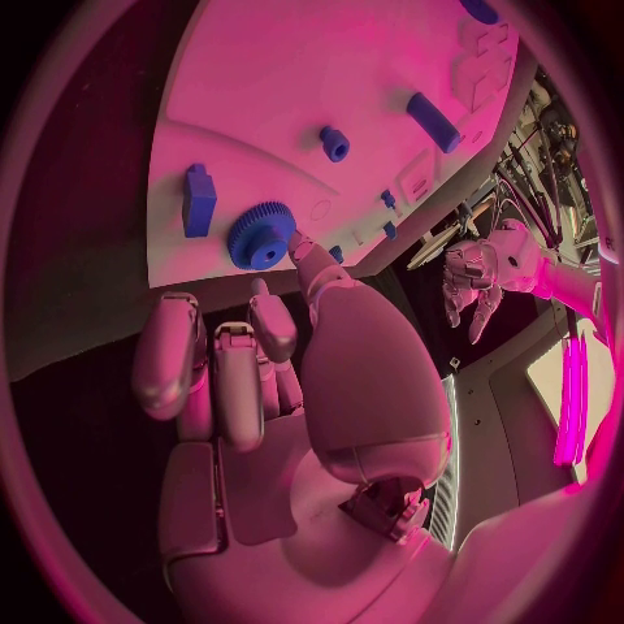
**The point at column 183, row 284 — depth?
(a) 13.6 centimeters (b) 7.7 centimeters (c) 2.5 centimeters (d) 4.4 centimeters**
a

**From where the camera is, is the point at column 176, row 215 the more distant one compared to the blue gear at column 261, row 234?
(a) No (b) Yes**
a

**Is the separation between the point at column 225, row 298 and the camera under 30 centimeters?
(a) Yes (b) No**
a

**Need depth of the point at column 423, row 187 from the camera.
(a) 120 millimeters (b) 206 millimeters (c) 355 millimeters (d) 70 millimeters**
b

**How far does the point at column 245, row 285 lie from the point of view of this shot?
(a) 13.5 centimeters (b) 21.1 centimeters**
b

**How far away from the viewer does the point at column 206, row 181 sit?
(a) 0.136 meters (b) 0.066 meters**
b

